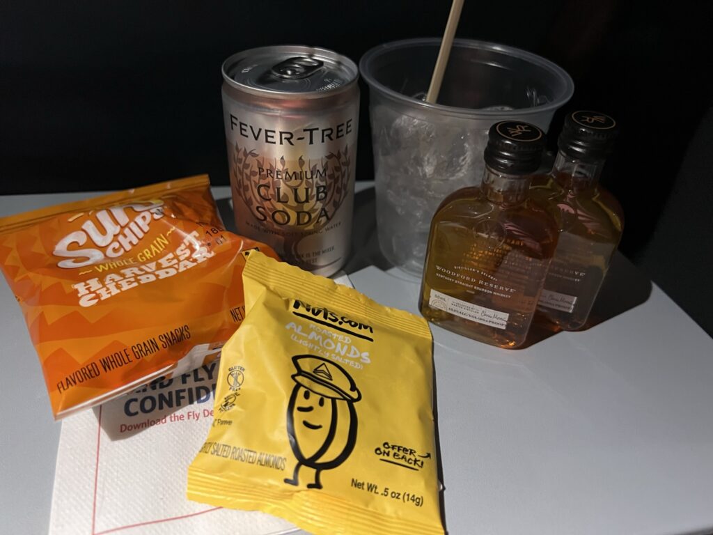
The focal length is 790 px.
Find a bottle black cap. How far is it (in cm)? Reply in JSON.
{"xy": [514, 148], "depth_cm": 26.4}
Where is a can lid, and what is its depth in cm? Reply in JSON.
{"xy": [290, 70], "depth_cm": 29.6}
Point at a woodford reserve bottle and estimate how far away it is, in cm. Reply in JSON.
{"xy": [491, 245], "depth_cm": 29.2}
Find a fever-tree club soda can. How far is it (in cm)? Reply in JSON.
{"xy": [293, 150], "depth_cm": 29.2}
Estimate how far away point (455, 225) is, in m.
0.294
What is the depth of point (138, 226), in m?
0.312
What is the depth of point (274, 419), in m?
0.260
